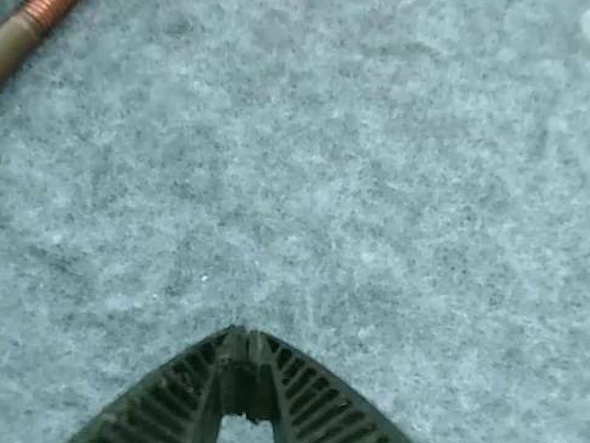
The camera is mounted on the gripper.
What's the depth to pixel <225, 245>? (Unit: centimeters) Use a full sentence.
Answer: The camera sees pixel <225, 245> at a depth of 14.2 centimeters.
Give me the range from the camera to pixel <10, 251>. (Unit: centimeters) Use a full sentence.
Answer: Relative to the camera, pixel <10, 251> sits at a depth of 14.1 centimeters.
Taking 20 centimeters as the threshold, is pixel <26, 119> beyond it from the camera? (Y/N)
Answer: N
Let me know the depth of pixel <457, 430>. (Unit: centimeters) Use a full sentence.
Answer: Along the camera's viewing axis, pixel <457, 430> is 13.4 centimeters out.
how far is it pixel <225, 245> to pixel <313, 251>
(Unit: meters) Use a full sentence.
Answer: The real-world distance between pixel <225, 245> and pixel <313, 251> is approximately 0.023 meters.
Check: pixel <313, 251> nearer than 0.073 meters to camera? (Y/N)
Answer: N
